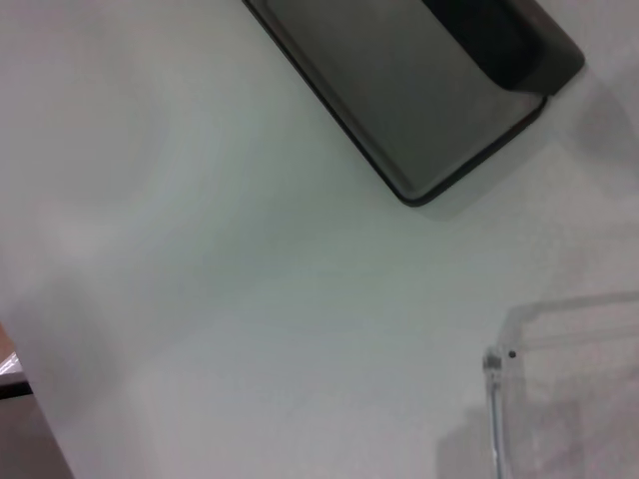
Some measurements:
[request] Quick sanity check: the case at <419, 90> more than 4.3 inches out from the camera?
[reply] yes
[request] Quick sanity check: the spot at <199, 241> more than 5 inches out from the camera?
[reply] yes
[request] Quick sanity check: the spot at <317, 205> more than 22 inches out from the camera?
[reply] no
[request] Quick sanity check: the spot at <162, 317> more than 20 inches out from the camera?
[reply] no
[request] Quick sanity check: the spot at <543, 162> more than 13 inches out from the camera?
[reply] no
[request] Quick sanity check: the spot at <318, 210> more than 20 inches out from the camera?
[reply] no
